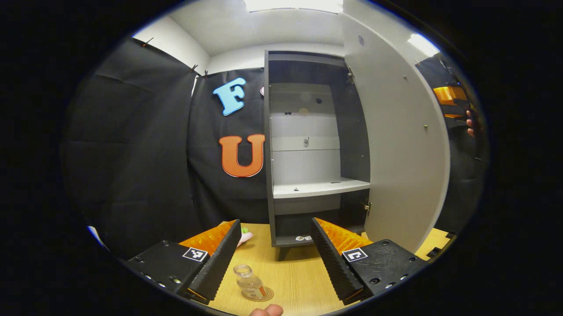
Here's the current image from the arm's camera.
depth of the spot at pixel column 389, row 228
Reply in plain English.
About 276mm from the camera.
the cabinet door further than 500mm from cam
No.
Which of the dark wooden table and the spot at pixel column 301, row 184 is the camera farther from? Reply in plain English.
There isn't a dark wooden table in this view.
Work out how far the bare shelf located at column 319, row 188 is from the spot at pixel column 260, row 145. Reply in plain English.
Roughly 509mm.
